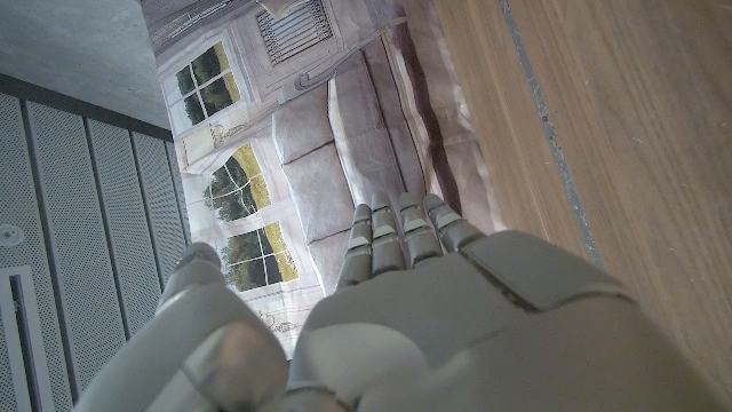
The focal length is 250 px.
[request] What's the depth of the surface at (660,258) in this frame? (in meters)
[reply] Close to 0.209 metres.
[request] nearer the camera? the surface at (102,341) or the surface at (422,143)
[reply] Looks like the surface at (422,143).
[request] What's the z-distance of the surface at (116,156) from the camera? (in meters)
[reply] It's about 1.248 metres away.
[request] Is the surface at (588,255) at less than 0.2 metres from the camera?
[reply] Nope
[request] Is the surface at (293,260) less than 1 metre from the camera?
[reply] Yep
[request] Camera distance of the surface at (655,29)? (in meters)
[reply] Around 0.166 metres.
[request] Measure the surface at (102,341) to the surface at (116,156), straight line. (in meters)
[reply] Straight line: 0.782 metres.
